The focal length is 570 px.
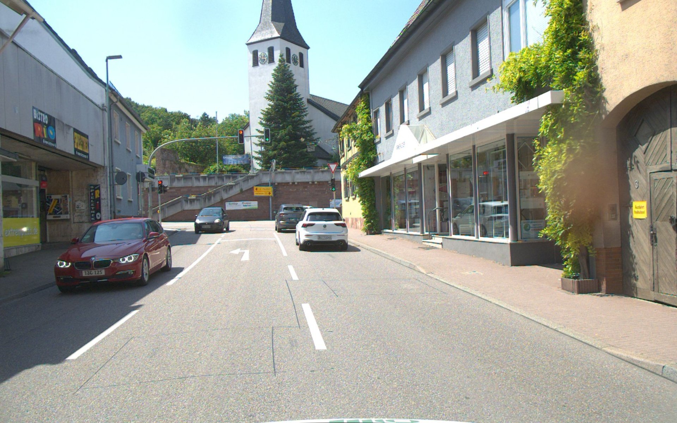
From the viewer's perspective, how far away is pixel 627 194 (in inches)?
362

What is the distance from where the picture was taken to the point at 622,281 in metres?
9.30

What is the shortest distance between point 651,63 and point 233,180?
60.0 m

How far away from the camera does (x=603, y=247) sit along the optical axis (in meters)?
9.44

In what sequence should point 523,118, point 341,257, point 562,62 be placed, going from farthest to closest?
point 341,257
point 523,118
point 562,62

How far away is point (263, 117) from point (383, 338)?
212ft

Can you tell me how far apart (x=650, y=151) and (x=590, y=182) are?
3.50ft

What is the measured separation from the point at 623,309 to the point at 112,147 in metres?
24.7

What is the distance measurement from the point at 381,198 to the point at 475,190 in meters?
11.2

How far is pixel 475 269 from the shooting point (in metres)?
12.9

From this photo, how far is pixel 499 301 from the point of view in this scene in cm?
912

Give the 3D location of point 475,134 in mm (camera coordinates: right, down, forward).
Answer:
(3028, -1631, 13148)

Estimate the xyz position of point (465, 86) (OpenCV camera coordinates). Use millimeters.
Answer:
(3312, -3159, 15534)

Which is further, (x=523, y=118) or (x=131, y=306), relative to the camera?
(x=523, y=118)

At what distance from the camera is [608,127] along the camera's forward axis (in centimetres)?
934

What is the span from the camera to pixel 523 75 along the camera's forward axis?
35.8 ft

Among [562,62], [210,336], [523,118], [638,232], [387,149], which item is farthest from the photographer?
[387,149]

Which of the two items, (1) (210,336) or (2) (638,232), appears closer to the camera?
(1) (210,336)

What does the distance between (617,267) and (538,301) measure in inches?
59.7

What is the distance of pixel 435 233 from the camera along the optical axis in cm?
1996

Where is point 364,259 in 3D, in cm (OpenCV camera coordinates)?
(59, 145, 1669)

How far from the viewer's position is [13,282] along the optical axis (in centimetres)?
1323

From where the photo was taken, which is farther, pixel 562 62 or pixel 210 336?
pixel 562 62
